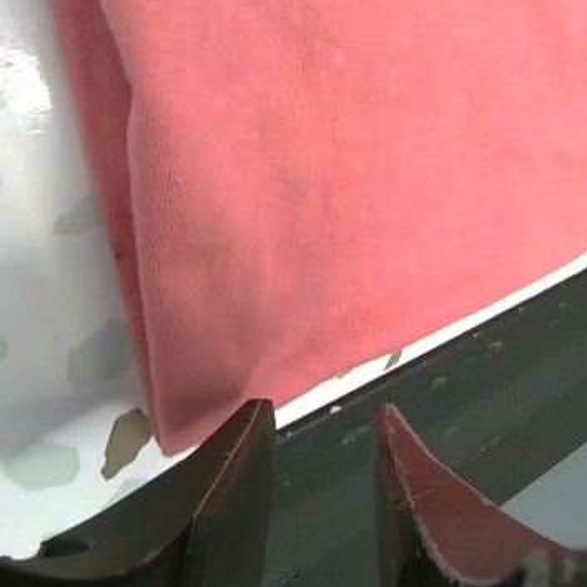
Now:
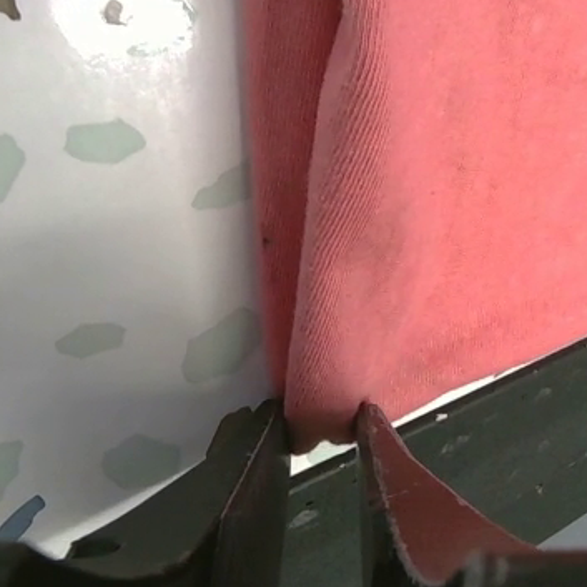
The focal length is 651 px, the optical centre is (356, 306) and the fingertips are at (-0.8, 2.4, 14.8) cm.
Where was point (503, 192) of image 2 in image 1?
[337, 200]
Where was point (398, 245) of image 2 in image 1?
[226, 248]
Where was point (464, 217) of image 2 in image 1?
[303, 224]
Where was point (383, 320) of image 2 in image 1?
[233, 317]
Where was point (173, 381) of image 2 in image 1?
[60, 387]
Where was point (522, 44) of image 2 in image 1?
[326, 74]
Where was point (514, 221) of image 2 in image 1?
[355, 225]
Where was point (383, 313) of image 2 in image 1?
[230, 311]
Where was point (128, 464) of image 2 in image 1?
[29, 467]
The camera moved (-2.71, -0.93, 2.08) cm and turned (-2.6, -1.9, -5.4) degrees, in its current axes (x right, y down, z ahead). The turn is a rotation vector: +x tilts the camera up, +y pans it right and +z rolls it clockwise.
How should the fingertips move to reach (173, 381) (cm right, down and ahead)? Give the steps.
Match in image 1: (60, 387)
Lens distortion: small
With the camera's turn undone = (60, 387) rotated by (2.6, 1.9, 5.4) degrees = (82, 330)
Shift in x = 82 - 173 = -91 px
Pixels from centre = 82 - 356 = -274 px
Depth = (focal length × move right - pixels from centre × move ahead) / shift = (651 × (-2.71) - (-274) × 2.08) / (-91) = (-1764.21 - (-569.92)) / (-91) = -1194.29 / (-91) = 13.1 cm
Right of the camera = (x - centre x) × depth / focal length = (173 - 356) × 13.1 / 651 = -3.7 cm
Down from the camera = (y - centre y) × depth / focal length = (381 - 306) × 13.1 / 651 = 1.5 cm
From the fingertips = (right, down, depth) - fingertips = (-3.7, 1.5, 13.1) - (-0.8, 2.4, 14.8) = (-2.9, -0.9, -1.7) cm
Would closing now pinch that exact spot? no
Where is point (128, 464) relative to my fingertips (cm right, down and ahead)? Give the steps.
Match in image 1: (29, 467)
Lens distortion: small
With the camera's turn undone = (29, 467) rotated by (2.6, 1.9, 5.4) degrees = (46, 404)
Shift in x = 46 - 128 = -82 px
Pixels from centre = 46 - 356 = -310 px
Depth = (focal length × move right - pixels from centre × move ahead) / shift = (651 × (-2.71) - (-310) × 2.08) / (-82) = (-1764.21 - (-644.8)) / (-82) = -1119.41 / (-82) = 13.7 cm
Right of the camera = (x - centre x) × depth / focal length = (128 - 356) × 13.7 / 651 = -4.8 cm
Down from the camera = (y - centre y) × depth / focal length = (464 - 306) × 13.7 / 651 = 3.3 cm
From the fingertips = (right, down, depth) - fingertips = (-4.8, 3.3, 13.7) - (-0.8, 2.4, 14.8) = (-4.0, 0.9, -1.1) cm
Would closing now pinch that exact spot? maybe
